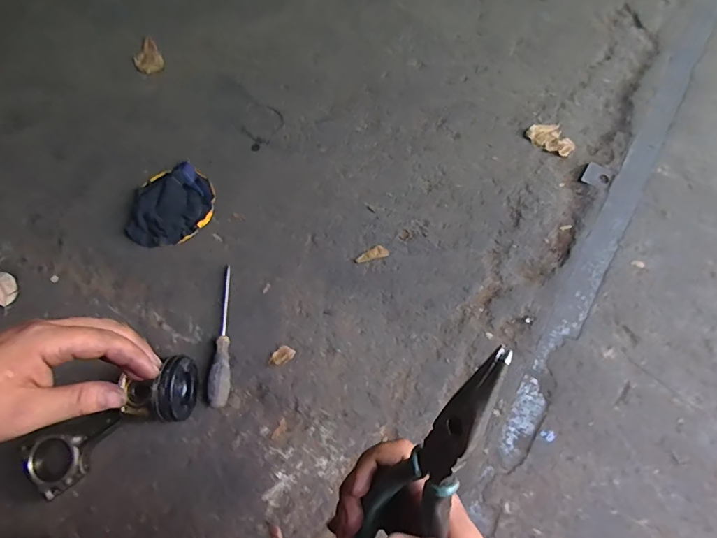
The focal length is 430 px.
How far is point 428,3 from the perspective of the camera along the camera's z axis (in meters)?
1.049

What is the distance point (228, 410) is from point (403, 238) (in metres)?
0.411

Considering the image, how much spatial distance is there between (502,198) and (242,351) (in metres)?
0.539

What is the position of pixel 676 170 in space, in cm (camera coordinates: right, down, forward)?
(59.1, -18.4, 80.5)

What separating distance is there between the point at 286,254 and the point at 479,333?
35.9cm

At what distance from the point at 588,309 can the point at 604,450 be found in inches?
8.37

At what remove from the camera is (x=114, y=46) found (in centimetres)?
100.0

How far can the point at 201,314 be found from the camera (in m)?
0.750

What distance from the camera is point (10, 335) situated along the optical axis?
11.10 inches

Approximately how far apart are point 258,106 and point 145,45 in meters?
0.338

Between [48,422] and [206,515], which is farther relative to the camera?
[206,515]

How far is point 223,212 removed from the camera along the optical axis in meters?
0.832

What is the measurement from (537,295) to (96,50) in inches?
42.53

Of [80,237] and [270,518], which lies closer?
[270,518]

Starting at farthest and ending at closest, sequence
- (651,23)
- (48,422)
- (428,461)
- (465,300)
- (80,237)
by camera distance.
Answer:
1. (651,23)
2. (80,237)
3. (465,300)
4. (48,422)
5. (428,461)

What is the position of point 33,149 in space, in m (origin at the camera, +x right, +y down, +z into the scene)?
(-0.813, -0.300, 1.085)

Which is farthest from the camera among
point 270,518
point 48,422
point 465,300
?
point 465,300

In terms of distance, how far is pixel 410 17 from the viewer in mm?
1025

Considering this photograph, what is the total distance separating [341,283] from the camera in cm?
74.7

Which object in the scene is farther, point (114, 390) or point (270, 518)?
point (270, 518)

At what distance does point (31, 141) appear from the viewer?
1.062m

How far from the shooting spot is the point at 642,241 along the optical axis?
0.752 metres

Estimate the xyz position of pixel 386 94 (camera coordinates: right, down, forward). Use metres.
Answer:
(0.061, -0.376, 0.933)
